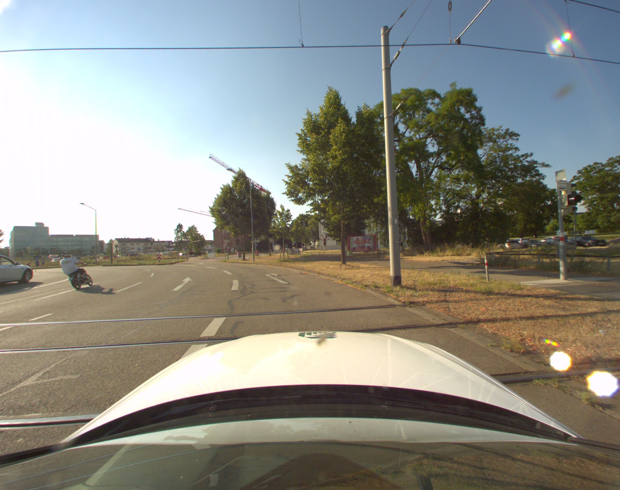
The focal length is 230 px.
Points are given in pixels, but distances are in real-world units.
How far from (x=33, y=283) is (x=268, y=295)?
15421mm

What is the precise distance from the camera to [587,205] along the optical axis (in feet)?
162

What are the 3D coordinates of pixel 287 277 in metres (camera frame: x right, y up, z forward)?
(-1.40, -1.77, 12.24)

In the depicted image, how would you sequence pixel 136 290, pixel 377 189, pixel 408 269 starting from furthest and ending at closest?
pixel 408 269 > pixel 377 189 > pixel 136 290

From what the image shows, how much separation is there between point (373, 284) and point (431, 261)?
10462mm

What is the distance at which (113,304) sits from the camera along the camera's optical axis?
6867 millimetres

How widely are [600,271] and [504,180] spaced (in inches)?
650

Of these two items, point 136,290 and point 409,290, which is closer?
point 409,290

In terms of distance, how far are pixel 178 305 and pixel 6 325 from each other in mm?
3232

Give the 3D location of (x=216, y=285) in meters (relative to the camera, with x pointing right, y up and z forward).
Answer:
(-4.22, -1.77, 9.99)

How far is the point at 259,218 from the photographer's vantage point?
97.7 ft

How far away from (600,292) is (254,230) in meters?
27.8

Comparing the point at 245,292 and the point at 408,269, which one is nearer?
the point at 245,292

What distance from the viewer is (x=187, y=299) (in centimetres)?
738

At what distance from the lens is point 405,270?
41.5 ft

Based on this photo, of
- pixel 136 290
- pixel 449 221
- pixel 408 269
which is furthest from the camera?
pixel 449 221

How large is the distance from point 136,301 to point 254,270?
10.4 meters

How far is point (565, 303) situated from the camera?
566cm

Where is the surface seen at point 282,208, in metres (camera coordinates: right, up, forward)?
(-3.29, 3.58, 24.20)

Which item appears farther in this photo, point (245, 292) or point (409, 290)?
point (245, 292)

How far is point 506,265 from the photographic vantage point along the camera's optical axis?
39.7 ft

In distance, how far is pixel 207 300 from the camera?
23.3ft

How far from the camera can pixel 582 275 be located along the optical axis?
9202 mm
